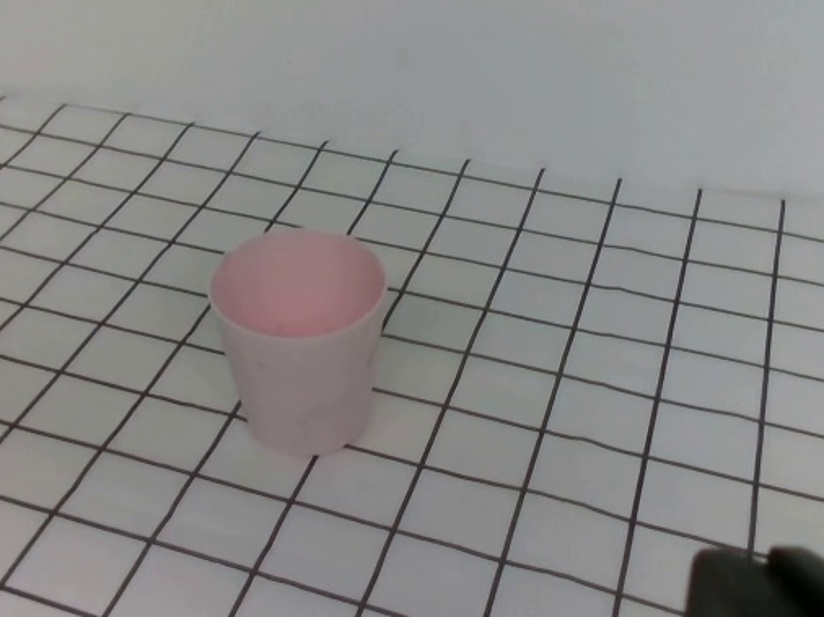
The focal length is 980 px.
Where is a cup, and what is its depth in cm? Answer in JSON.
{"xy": [298, 293], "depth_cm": 45.5}
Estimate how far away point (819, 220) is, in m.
0.58
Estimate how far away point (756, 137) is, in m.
0.57
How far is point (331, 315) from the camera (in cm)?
45.5
